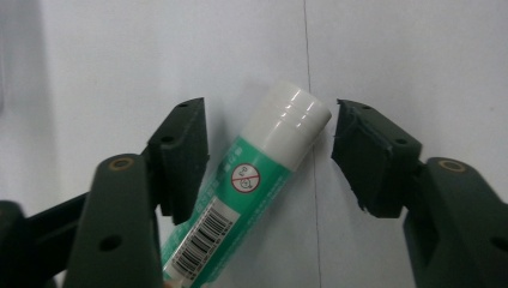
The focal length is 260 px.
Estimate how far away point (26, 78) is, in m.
0.116
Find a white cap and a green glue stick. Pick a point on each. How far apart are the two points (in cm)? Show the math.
White cap: pixel (290, 118), depth ≈ 8.8 cm
Green glue stick: pixel (268, 149), depth ≈ 8.8 cm
Gap across the image ≈ 1.3 cm
Depth gap = 8.8 − 8.8 = 0.0 cm
Straight-line distance = √(gap across the image² + depth gap²) = √(1.3² + 0.0²) = 1.3 cm
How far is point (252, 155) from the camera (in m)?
0.089
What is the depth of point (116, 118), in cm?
11.5
